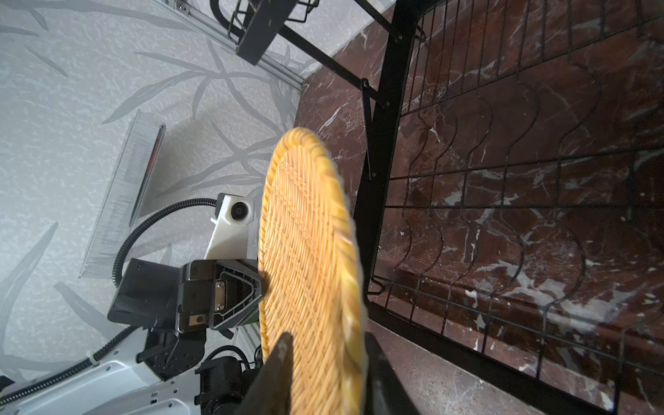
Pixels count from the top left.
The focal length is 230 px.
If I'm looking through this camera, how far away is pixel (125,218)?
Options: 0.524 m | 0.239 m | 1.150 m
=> 0.524 m
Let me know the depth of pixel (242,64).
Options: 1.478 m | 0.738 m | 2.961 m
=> 0.738 m
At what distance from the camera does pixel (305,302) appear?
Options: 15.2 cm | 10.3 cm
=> 15.2 cm
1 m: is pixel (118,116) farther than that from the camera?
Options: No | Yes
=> No
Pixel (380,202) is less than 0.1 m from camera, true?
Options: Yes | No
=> No
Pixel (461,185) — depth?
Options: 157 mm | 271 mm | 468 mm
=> 271 mm
